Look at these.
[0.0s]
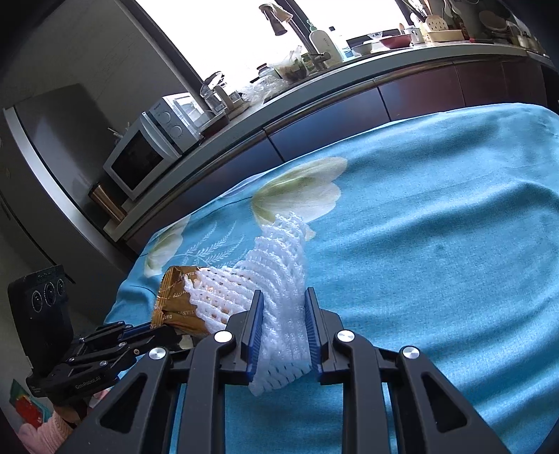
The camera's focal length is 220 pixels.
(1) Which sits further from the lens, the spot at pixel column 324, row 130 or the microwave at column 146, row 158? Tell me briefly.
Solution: the microwave at column 146, row 158
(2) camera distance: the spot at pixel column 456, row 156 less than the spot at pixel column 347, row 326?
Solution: no
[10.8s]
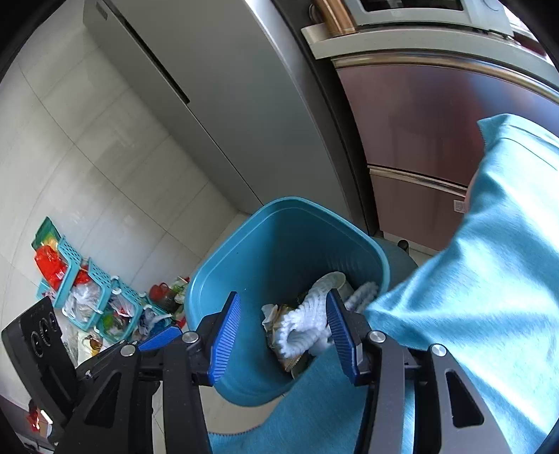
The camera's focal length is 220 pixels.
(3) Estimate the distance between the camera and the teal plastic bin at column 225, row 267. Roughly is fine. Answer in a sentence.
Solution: It's roughly 28 centimeters from the lens.
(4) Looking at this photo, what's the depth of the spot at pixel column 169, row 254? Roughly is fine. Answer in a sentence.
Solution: Its depth is about 121 centimeters.
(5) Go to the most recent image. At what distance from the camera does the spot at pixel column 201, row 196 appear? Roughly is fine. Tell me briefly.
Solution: 126 centimeters from the camera.
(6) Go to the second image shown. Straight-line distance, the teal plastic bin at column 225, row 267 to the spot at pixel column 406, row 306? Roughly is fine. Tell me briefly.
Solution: Close to 24 centimeters.
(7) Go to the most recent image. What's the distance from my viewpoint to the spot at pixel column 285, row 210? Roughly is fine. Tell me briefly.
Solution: Depth: 27 centimeters.
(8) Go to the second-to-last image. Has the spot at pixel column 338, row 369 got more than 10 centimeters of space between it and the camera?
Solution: no
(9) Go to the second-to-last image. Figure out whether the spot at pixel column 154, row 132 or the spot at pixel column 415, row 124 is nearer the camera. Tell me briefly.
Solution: The spot at pixel column 415, row 124, I think.
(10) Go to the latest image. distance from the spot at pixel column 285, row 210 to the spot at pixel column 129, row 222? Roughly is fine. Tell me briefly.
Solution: 110 centimeters
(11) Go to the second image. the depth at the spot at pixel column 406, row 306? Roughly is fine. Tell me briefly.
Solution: 9 centimeters from the camera.
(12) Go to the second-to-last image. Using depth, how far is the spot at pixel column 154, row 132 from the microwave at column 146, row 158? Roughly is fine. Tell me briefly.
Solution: 13 centimeters or so.
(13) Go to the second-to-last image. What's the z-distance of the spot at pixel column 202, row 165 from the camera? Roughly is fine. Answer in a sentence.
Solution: The camera is 60 centimeters from the spot at pixel column 202, row 165.
